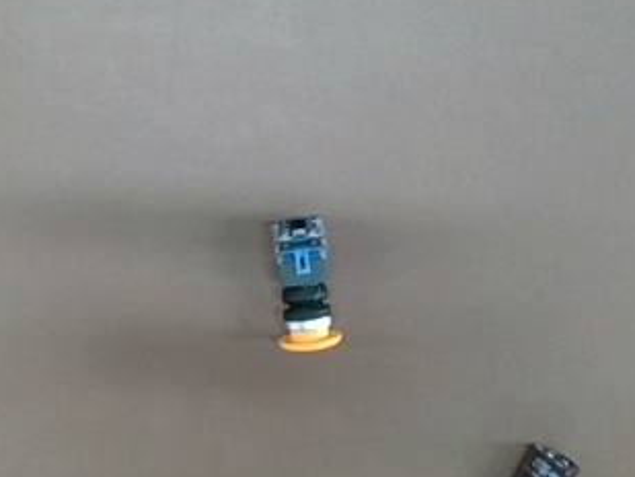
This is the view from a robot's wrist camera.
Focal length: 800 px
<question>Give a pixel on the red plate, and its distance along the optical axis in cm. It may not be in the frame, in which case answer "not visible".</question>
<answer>not visible</answer>
<question>At what distance from the camera does pixel column 590, row 404 appear? [cm] A rough figure will do.</question>
<answer>55 centimeters</answer>
<question>Locate a button with one point. It may not be in the frame, in which case answer "not visible".</question>
<answer>column 303, row 286</answer>
